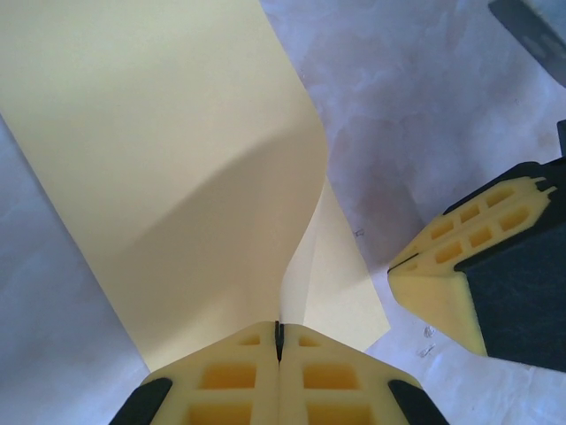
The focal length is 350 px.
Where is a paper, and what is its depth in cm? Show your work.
Position in the image: (164, 123)
Edges: (54, 206), (296, 76)
Span in the image = √((296 - 54)² + (206 - 76)²) = 275 px
Actual span ≈ 10.4 cm
Depth = focal length · actual span / span in the image = 350 · 10.4 / 275 = 13.2 cm
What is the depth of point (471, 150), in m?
0.195
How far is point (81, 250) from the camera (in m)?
0.113
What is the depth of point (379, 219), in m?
0.166
